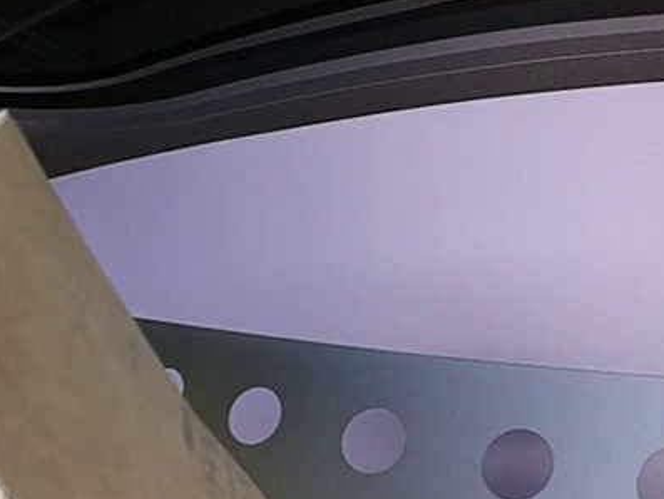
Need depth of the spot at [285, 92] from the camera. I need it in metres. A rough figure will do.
2.75 metres.
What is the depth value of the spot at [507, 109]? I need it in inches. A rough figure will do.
20 inches.
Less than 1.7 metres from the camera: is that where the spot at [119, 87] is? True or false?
False.
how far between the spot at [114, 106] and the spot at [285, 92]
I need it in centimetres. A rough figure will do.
94 centimetres.
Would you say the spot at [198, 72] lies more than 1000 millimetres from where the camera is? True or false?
True.
